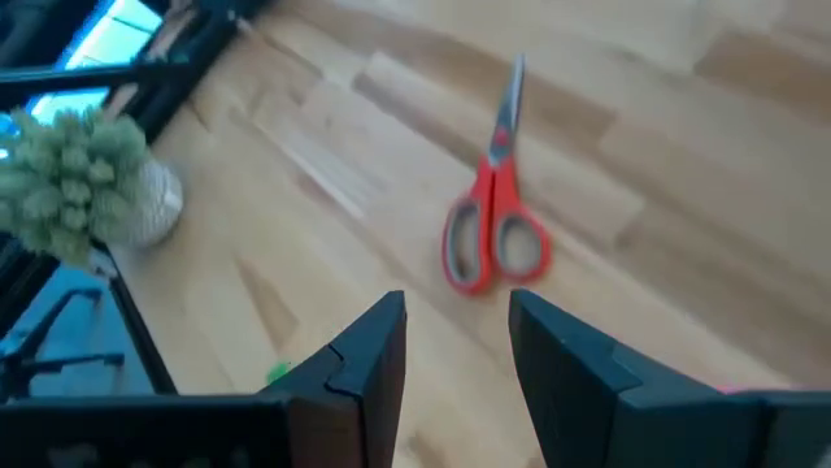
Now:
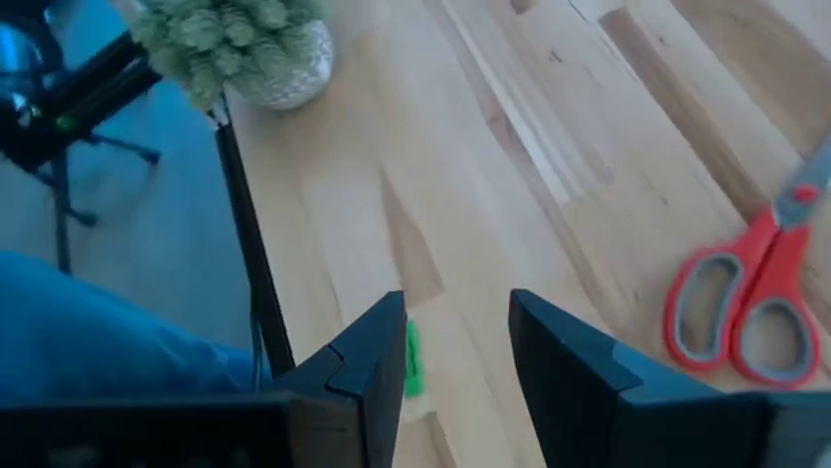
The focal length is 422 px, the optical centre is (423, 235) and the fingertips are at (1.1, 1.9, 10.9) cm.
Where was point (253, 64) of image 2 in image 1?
[99, 212]
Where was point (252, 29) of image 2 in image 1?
[87, 186]
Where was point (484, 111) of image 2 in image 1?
[295, 181]
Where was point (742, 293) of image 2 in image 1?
[485, 222]
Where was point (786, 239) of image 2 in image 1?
[500, 172]
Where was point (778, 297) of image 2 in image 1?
[508, 213]
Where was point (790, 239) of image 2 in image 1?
[503, 171]
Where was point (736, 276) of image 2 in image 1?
[478, 212]
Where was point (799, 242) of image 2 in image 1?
[511, 169]
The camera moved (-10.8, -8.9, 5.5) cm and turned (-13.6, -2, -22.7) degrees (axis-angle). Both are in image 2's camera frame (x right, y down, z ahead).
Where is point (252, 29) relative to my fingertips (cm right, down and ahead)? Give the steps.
In image 1: (87, 186)
Lens distortion: small
With the camera's turn undone = (87, 186) rotated by (13.6, 2, 22.7) degrees = (147, -51)
Parallax in x = 147 - 252 = -105 px
Pixels from centre = 147 - 423 = -276 px
Depth = (focal length * move right - pixels from centre * move ahead) / parallax = (422 * (-10.8) - (-276) * 5.5) / (-105) = (-4557.6 - (-1518)) / (-105) = -3039.6 / (-105) = 28.9 cm
Right of the camera ~ -11.9 cm
Down from the camera ~ -14.3 cm
Offset = (right, down, depth) - fingertips = (-11.9, -14.3, 28.9) - (1.1, 1.9, 10.9) = (-13.0, -16.2, 18.0) cm
Is that point where the fingertips would close? no
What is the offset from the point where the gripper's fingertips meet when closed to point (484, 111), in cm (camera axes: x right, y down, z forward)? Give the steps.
In image 1: (295, 181)
Lens distortion: small
With the camera's turn undone = (295, 181) rotated by (13.6, 2, 22.7) degrees = (355, 31)
Parallax in x = 355 - 484 = -129 px
Pixels from centre = 355 - 423 = -68 px
Depth = (focal length * move right - pixels from centre * move ahead) / parallax = (422 * (-10.8) - (-68) * 5.5) / (-129) = (-4557.6 - (-374)) / (-129) = -4183.6 / (-129) = 32.4 cm
Right of the camera = (x - centre x) * depth / focal length = (484 - 423) * 32.4 / 422 = 4.7 cm
Down from the camera = (y - centre y) * depth / focal length = (111 - 235) * 32.4 / 422 = -9.5 cm
Offset = (right, down, depth) - fingertips = (4.7, -9.5, 32.4) - (1.1, 1.9, 10.9) = (3.6, -11.4, 21.5) cm
Is that point where the fingertips would close? no
